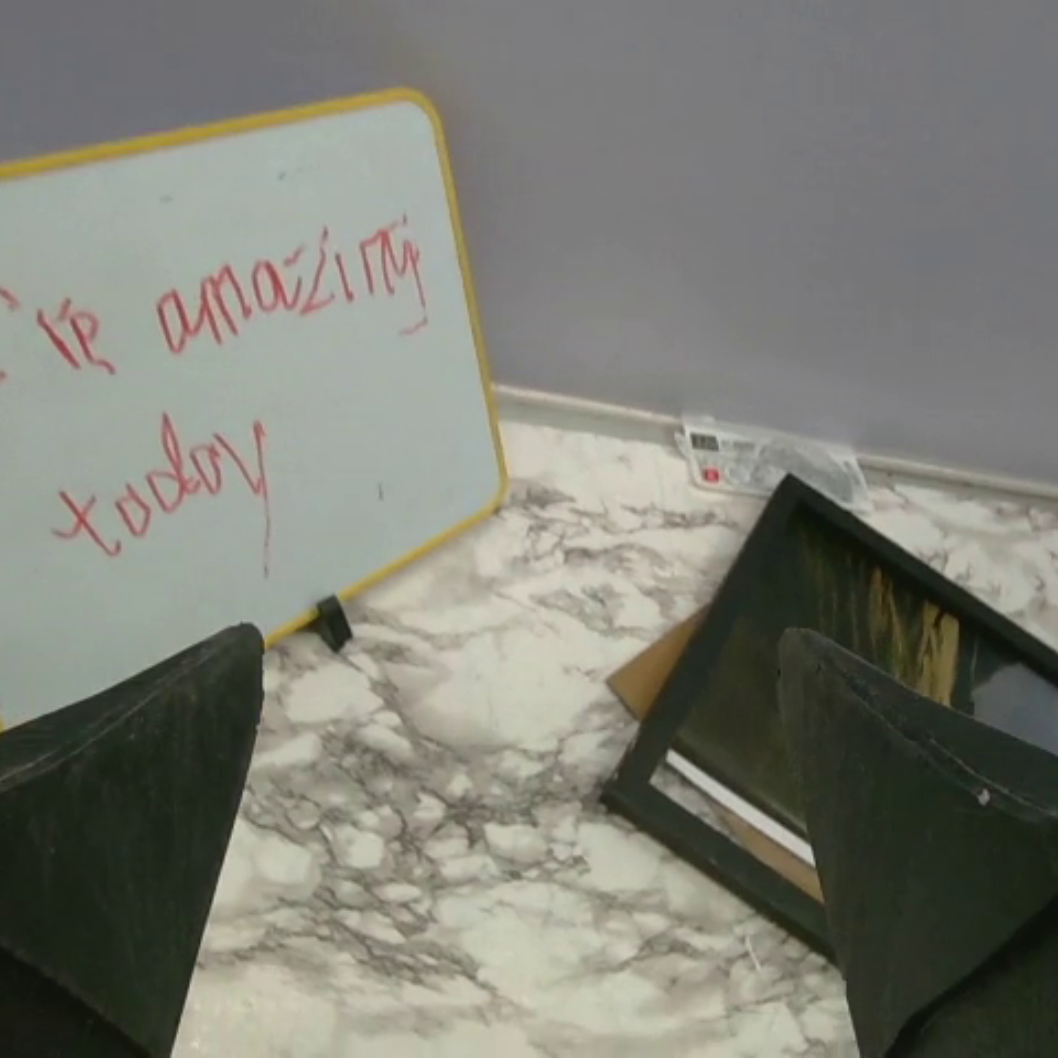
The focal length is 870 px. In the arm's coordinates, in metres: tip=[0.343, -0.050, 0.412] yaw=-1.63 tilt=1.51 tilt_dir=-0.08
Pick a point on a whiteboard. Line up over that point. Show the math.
Whiteboard: pixel (170, 397)
Spot straight below the gripper: (322, 1001)
Offset right in the picture ≈ -0.128 m
Offset up in the picture ≈ 0.247 m
Picture right, in the arm's axes = (cos(yaw), sin(yaw)) = (cos(-1.63), sin(-1.63)) = (-0.059, -0.998)
Picture up, in the arm's axes = (-sin(yaw), cos(yaw)) = (0.998, -0.059)
Move = offset right · picture right + offset up · picture up = -0.128 · (-0.059, -0.998) + 0.247 · (0.998, -0.059) = (0.254, 0.113) m
New position = tip + move = (0.343, -0.050) + (0.254, 0.113) = (0.597, 0.063) m
Distance to move = √(0.254² + 0.113²) = 0.278 m
Lined up already (within 0.02 m)? 0.278 ≥ 0.02, so no
